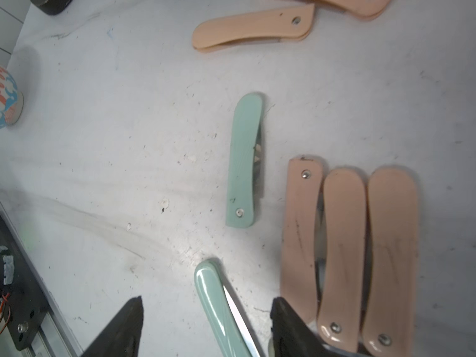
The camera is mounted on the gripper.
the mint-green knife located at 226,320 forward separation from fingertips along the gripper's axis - 0.035 meters
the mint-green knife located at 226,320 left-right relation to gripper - Right
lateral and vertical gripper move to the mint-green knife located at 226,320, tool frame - Right 0.013 meters and down 0.061 meters
